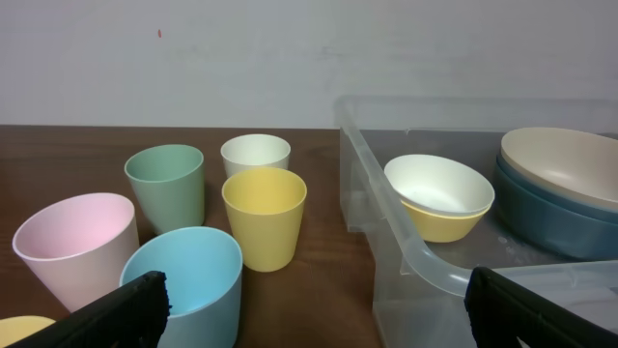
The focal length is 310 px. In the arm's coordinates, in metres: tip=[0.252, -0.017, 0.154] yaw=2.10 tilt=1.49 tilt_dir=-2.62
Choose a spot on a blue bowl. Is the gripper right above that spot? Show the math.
Blue bowl: pixel (577, 236)
Where the gripper would land: below the image
Gap right in the image ≈ 0.263 m
Gap up in the image ≈ 0.162 m
Image right, in the arm's axes = (cos(yaw), sin(yaw)) = (cos(2.10), sin(2.10)) = (-0.505, 0.863)
Image up, in the arm's axes = (-sin(yaw), cos(yaw)) = (-0.863, -0.505)
Move = gap right × image right + gap up × image up = 0.263 × (-0.505, 0.863) + 0.162 × (-0.863, -0.505) = (-0.273, 0.145) m
New position = tip + move = (0.252, -0.017) + (-0.273, 0.145) = (-0.021, 0.128) m
Length of the move = √((-0.273)² + 0.145²) = 0.309 m
Lined up (within 0.02 m)? 0.309 ≥ 0.02, so no
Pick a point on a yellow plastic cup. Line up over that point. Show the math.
Yellow plastic cup: pixel (265, 191)
Where the gripper would land: below the image
Gap right in the image ≈ -0.041 m
Gap up in the image ≈ 0.209 m
Image right, in the arm's axes = (cos(yaw), sin(yaw)) = (cos(2.10), sin(2.10)) = (-0.505, 0.863)
Image up, in the arm's axes = (-sin(yaw), cos(yaw)) = (-0.863, -0.505)
Move = gap right × image right + gap up × image up = -0.041 × (-0.505, 0.863) + 0.209 × (-0.863, -0.505) = (-0.160, -0.141) m
New position = tip + move = (0.252, -0.017) + (-0.160, -0.141) = (0.092, -0.158) m
Length of the move = √((-0.160)² + (-0.141)²) = 0.213 m
Lined up before the move (within 0.02 m)? 0.213 ≥ 0.02, so no
